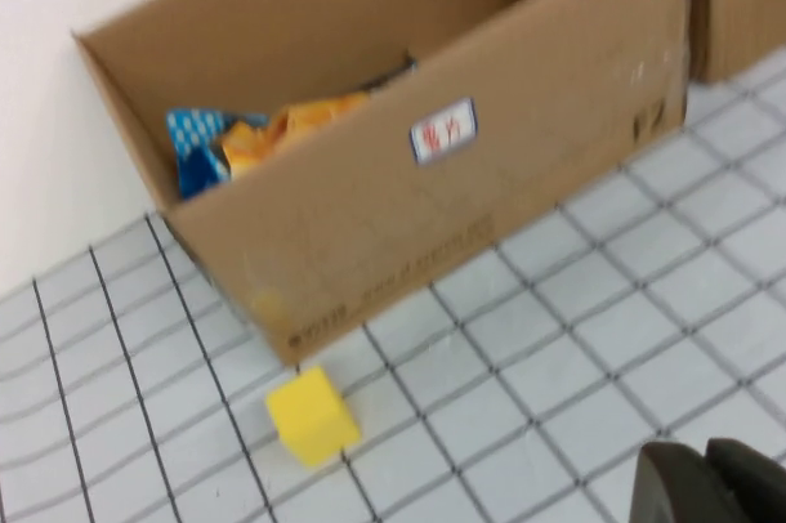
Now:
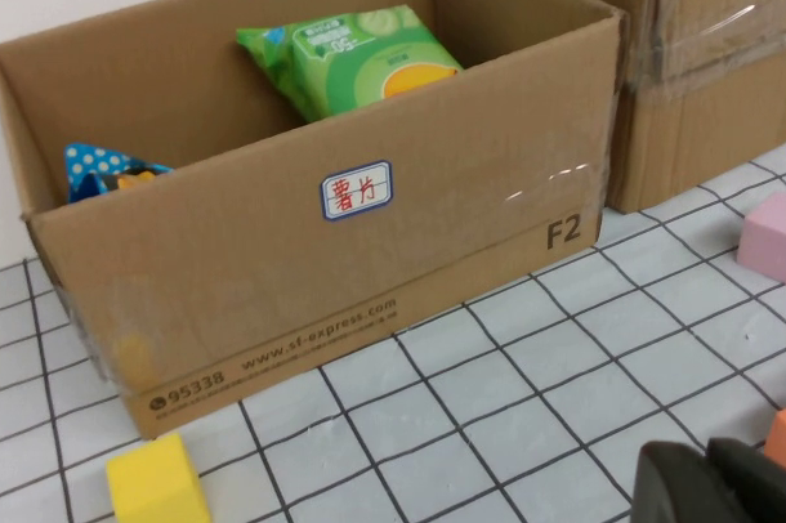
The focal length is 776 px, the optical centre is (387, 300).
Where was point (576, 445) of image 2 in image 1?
[680, 334]
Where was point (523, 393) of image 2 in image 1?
[625, 289]
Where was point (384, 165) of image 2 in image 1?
[466, 101]
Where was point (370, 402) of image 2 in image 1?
[481, 314]
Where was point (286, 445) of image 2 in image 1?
[413, 361]
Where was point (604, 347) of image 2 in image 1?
[701, 233]
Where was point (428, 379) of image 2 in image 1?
[532, 286]
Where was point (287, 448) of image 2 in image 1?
[414, 364]
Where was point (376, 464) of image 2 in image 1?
[496, 371]
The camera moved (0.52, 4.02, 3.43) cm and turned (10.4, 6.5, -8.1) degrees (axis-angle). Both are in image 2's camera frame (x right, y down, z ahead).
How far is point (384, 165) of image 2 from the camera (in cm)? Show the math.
Same point in image 1: (466, 101)
Lens distortion: small
Corrected for the turn = (466, 101) rotated by (-10.4, -6.5, 8.1) degrees = (393, 253)
Parallax in y = 253 - 165 = 88 px
Pixels from centre = 253 - 300 = -47 px
Depth = (focal length * move down - pixels from centre * move ahead) / parallax = (776 * 4.02 - (-47) * 3.43) / 88 = (3119.52 - (-161.21)) / 88 = 3280.73 / 88 = 37.3 cm
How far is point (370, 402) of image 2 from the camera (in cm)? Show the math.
Same point in image 1: (481, 314)
Lens distortion: small
Corrected for the turn = (481, 314) rotated by (-10.4, -6.5, 8.1) degrees = (381, 463)
Parallax in y = 463 - 402 = 61 px
Pixels from centre = 463 - 300 = 163 px
Depth = (focal length * move down - pixels from centre * move ahead) / parallax = (776 * 4.02 - 163 * 3.43) / 61 = (3119.52 - 559.09) / 61 = 2560.43 / 61 = 42.0 cm
